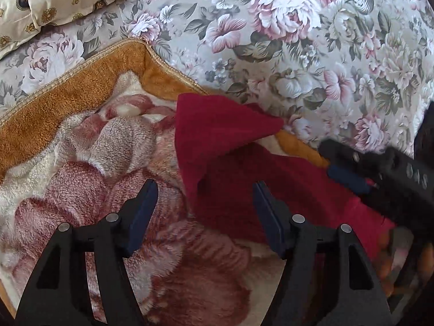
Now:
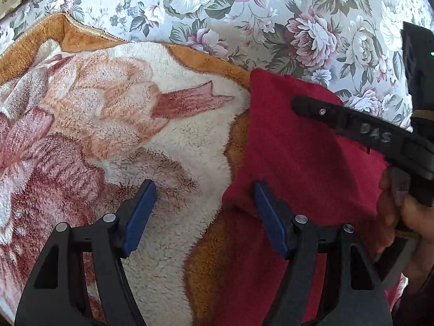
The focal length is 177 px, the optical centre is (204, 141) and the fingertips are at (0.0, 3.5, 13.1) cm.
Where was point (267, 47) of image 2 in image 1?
[338, 138]
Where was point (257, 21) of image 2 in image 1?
[338, 118]
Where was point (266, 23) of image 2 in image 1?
[343, 120]
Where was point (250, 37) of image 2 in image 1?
[329, 130]
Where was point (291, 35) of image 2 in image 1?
[356, 132]
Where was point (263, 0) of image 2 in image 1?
[346, 100]
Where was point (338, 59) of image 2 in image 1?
[380, 150]
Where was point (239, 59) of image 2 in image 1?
[315, 143]
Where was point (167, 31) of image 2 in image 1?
[265, 106]
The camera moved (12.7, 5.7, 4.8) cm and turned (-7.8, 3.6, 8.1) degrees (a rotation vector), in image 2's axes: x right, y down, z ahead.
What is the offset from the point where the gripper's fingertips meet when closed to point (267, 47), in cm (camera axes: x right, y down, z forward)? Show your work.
In image 1: (338, 138)
Lens distortion: too large to triangulate
Estimated depth ~ 20.6 cm
Right of the camera ~ 8.6 cm
Down from the camera ~ -12.7 cm
From the fingertips = (right, down, depth) - fingertips = (8.6, -12.7, 20.6) - (0.0, 3.5, 13.1) = (8.6, -16.2, 7.5) cm
If I closed now, would that point be between the fingertips? no
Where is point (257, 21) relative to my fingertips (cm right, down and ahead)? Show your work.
In image 1: (338, 118)
Lens distortion: too large to triangulate
Estimated depth ~ 18.6 cm
Right of the camera ~ 7.0 cm
Down from the camera ~ -15.7 cm
From the fingertips = (right, down, depth) - fingertips = (7.0, -15.7, 18.6) - (0.0, 3.5, 13.1) = (7.0, -19.2, 5.5) cm
If I closed now, would that point be between the fingertips? no
